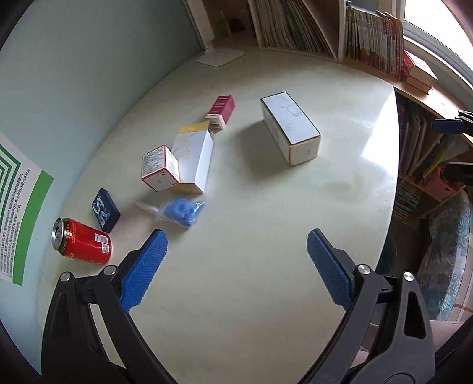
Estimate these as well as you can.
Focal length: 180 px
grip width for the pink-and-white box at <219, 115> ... 0.04 m
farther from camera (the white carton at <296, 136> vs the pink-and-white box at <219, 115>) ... the pink-and-white box
